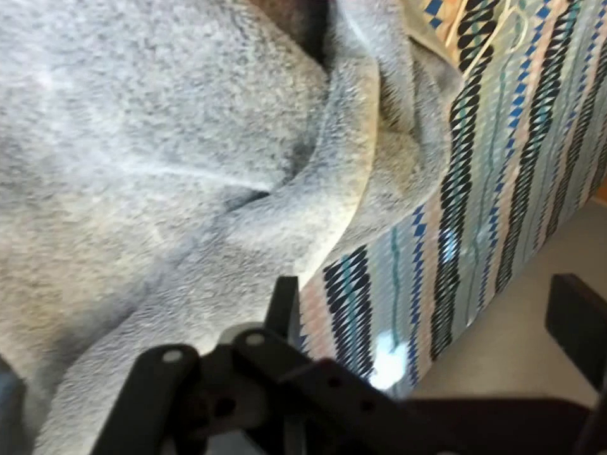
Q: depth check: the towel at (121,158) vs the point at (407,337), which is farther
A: point at (407,337)
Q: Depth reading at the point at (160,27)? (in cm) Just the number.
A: 18.2
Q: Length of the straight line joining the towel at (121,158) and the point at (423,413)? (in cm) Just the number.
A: 17.1
